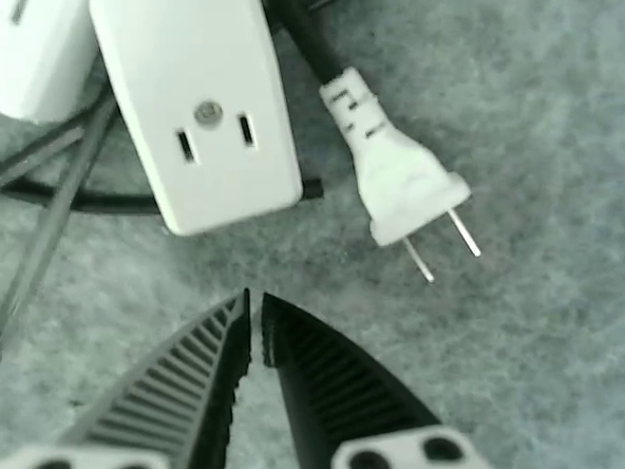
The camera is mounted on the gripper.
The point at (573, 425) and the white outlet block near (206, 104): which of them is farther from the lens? point at (573, 425)
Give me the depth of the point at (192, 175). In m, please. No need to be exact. 0.09
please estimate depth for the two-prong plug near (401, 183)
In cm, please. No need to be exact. 11
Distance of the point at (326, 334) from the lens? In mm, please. 107
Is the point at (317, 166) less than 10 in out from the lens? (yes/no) Yes.
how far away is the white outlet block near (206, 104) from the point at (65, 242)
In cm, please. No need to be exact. 6
